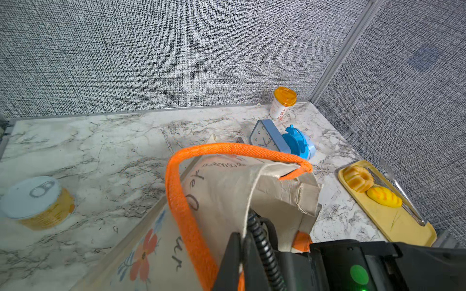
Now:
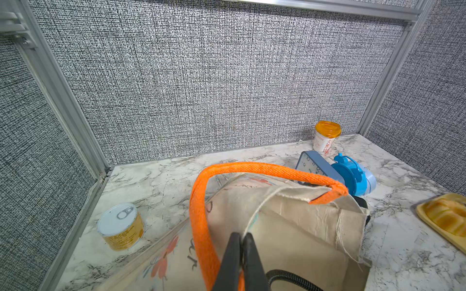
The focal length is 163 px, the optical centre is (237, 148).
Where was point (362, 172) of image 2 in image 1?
[306, 145]
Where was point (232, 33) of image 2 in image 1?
out of view
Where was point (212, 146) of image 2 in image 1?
[161, 102]
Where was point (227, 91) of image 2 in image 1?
[178, 34]
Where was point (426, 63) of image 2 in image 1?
[376, 42]
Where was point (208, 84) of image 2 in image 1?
[152, 20]
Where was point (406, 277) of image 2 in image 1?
[320, 225]
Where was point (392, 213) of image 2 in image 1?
[321, 176]
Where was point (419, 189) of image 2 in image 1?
[343, 156]
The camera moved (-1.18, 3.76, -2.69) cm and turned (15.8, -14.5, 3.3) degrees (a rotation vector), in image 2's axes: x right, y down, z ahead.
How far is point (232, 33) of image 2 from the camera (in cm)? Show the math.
Match in image 1: out of view, so can't triangulate
Depth ≈ 49.5 cm
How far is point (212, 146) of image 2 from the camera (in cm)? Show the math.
Match in image 1: (161, 102)
Lens distortion: small
With the camera's turn undone = (161, 102) rotated by (-15.8, 14.5, -3.3) degrees = (208, 153)
Disparity in y = 153 − 146 = 7 px, too small to triangulate
Depth ≈ 67.2 cm
